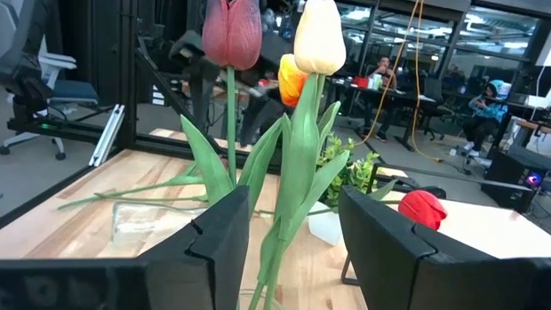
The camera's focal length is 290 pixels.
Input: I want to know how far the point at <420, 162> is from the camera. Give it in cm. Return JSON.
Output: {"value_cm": 369.5}
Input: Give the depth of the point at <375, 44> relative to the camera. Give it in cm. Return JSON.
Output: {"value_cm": 452.3}
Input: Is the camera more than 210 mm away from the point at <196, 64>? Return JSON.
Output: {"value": true}
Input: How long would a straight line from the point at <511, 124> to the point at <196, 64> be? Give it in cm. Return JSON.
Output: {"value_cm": 434.4}
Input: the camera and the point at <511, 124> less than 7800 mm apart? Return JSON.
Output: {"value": true}
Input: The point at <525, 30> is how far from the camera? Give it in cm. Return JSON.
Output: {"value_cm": 439.7}
